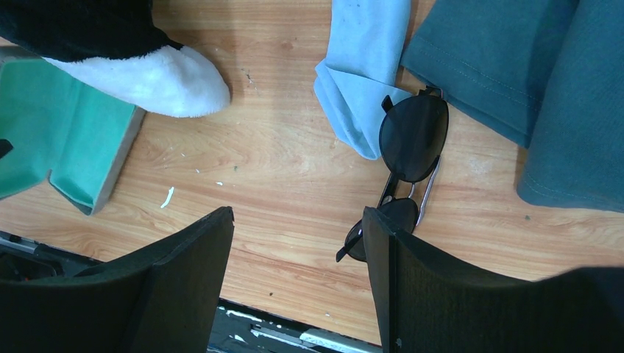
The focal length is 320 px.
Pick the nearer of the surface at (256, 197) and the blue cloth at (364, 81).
the blue cloth at (364, 81)
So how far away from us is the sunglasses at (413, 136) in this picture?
20.7 cm
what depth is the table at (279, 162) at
27.3 cm
